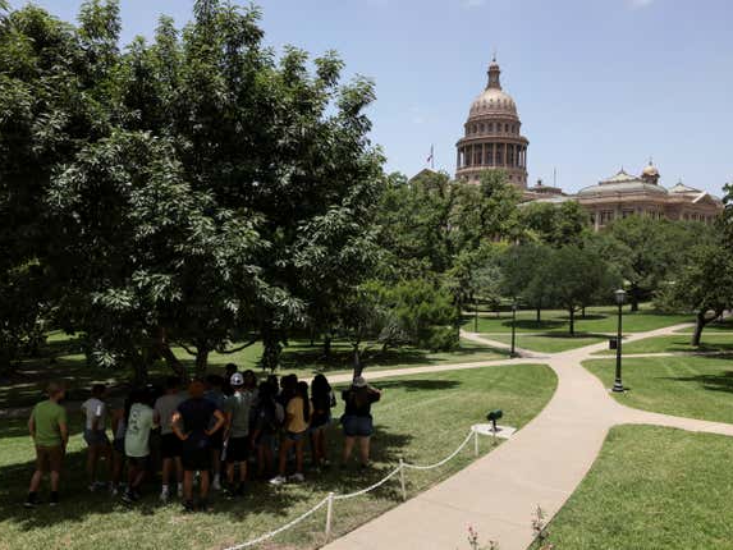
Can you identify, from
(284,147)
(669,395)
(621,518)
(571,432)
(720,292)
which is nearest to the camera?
(621,518)

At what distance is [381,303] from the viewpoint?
2639 centimetres

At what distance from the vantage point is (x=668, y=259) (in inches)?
2594

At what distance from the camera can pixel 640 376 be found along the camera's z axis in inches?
981

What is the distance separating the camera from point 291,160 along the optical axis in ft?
34.0

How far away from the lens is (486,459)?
1177 cm

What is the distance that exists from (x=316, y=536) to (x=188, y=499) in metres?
2.23

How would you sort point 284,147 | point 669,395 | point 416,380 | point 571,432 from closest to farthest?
point 284,147, point 571,432, point 669,395, point 416,380

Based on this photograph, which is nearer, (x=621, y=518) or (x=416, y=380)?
(x=621, y=518)

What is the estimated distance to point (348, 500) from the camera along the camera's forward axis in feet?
30.2

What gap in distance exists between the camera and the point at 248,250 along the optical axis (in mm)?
8681

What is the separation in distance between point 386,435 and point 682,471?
6.48 meters

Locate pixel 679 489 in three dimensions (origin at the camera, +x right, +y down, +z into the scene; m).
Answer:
(5.71, 3.91, 9.92)

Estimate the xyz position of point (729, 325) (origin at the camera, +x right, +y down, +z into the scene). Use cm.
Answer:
(3551, 494, 5328)

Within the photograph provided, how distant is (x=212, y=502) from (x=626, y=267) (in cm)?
6560

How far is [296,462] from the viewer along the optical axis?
10.4 meters

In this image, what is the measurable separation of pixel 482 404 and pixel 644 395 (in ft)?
22.5

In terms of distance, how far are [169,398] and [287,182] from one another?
4255 millimetres

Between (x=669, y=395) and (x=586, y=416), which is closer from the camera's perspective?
(x=586, y=416)

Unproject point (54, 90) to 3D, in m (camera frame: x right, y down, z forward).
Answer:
(-5.16, -3.06, 8.87)

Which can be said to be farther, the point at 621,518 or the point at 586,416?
the point at 586,416

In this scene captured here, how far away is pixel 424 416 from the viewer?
16053 mm

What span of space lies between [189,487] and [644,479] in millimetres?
8429
